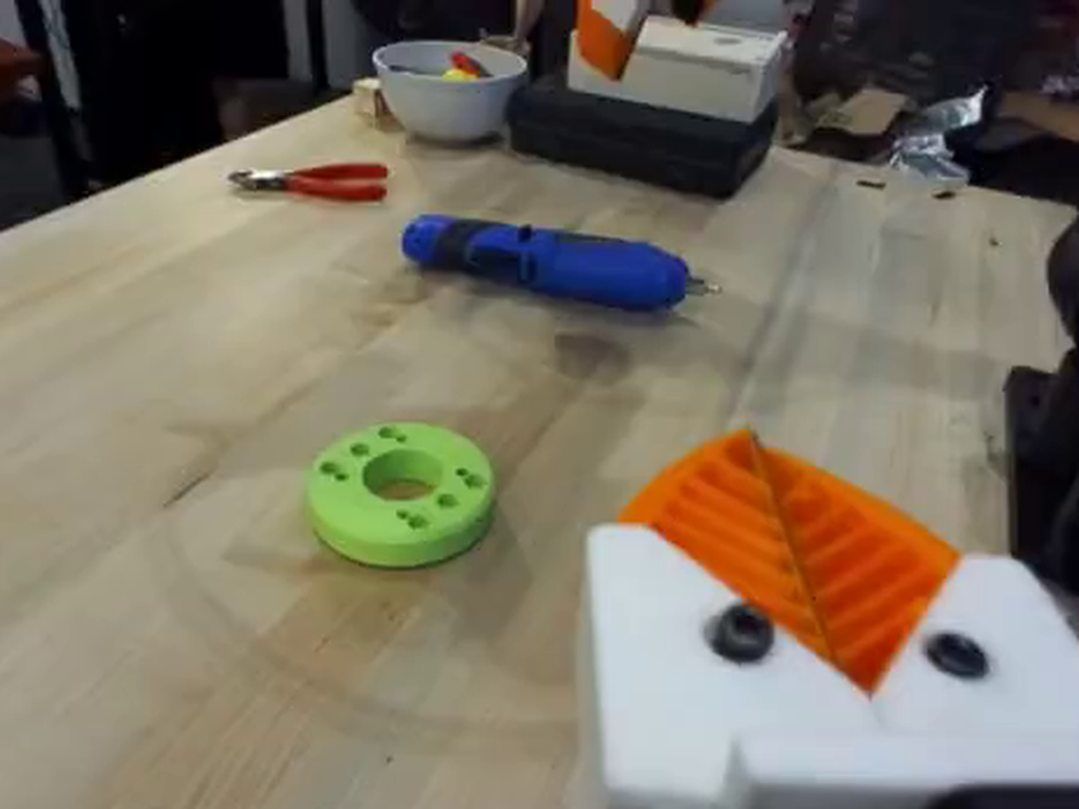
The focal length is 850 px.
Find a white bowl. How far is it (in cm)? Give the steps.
Pixel: (450, 87)
Endpoints: (381, 86), (511, 96)
Span in the image = sqrt((511 - 381)**2 + (96 - 86)**2) = 130 px
Actual span ~ 12.2 cm
Distance from the camera = focal length * actual span / span in the image = 850 * 12.2 / 130 = 79.8 cm
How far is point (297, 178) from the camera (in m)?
0.720
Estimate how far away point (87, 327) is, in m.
0.521
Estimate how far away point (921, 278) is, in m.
0.673
